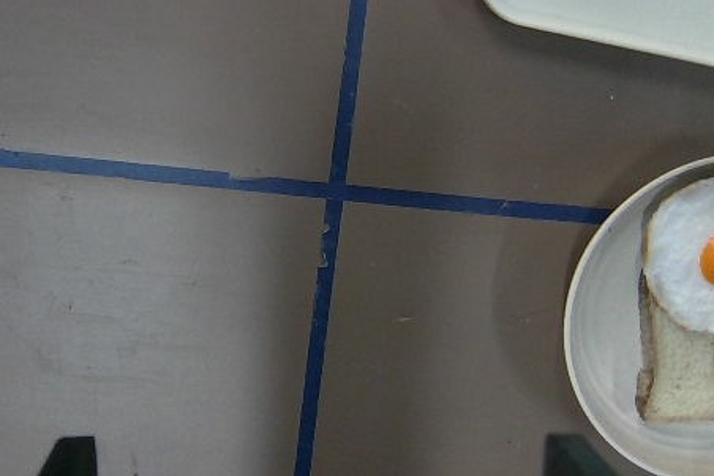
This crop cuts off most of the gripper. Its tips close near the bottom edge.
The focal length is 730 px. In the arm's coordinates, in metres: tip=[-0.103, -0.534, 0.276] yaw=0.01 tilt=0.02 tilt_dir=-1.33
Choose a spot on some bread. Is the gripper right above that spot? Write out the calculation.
Bread: at (683, 377)
Where the gripper would land: (275, 227)
Offset right in the picture ≈ 0.241 m
Offset up in the picture ≈ -0.091 m
Picture right, in the arm's axes = (cos(yaw), sin(yaw)) = (cos(0.01), sin(0.01)) = (1.000, 0.010)
Picture up, in the arm's axes = (-sin(yaw), cos(yaw)) = (-0.010, 1.000)
Move = offset right × picture right + offset up × picture up = 0.241 × (1.000, 0.010) + (-0.091) × (-0.010, 1.000) = (0.242, -0.089) m
Goal = tip + move = (-0.103, -0.534) + (0.242, -0.089) = (0.139, -0.623) m
Distance to move = √(0.242² + (-0.089)²) = 0.258 m
Lined up (within 0.02 m)? 0.258 ≥ 0.02, so no
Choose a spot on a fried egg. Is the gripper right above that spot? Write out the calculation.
Fried egg: at (700, 258)
Where the gripper would land: (275, 227)
Offset right in the picture ≈ 0.240 m
Offset up in the picture ≈ -0.016 m
Picture right, in the arm's axes = (cos(yaw), sin(yaw)) = (cos(0.01), sin(0.01)) = (1.000, 0.010)
Picture up, in the arm's axes = (-sin(yaw), cos(yaw)) = (-0.010, 1.000)
Move = offset right × picture right + offset up × picture up = 0.240 × (1.000, 0.010) + (-0.016) × (-0.010, 1.000) = (0.240, -0.014) m
Goal = tip + move = (-0.103, -0.534) + (0.240, -0.014) = (0.137, -0.548) m
Distance to move = √(0.240² + (-0.014)²) = 0.240 m
Lined up (within 0.02 m)? 0.240 ≥ 0.02, so no
